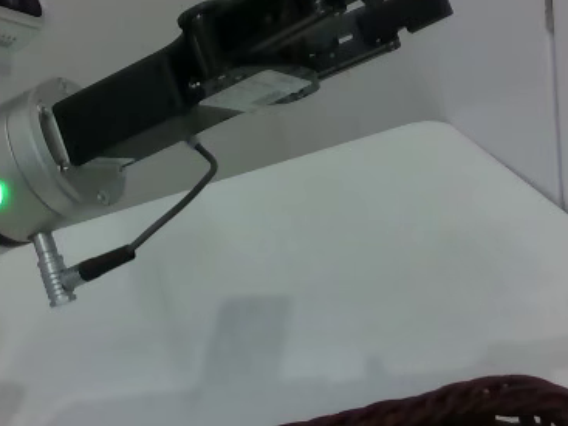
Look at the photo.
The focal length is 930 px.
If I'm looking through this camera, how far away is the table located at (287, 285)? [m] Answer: 0.594 m from the camera.
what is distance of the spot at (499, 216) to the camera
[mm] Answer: 618 mm from the camera.
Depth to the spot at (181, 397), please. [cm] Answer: Maybe 51.9 cm.
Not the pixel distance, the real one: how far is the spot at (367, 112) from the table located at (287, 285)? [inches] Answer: I'd say 12.8 in.
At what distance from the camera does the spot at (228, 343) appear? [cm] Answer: I'd estimate 55.3 cm.
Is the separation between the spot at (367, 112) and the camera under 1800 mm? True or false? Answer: true
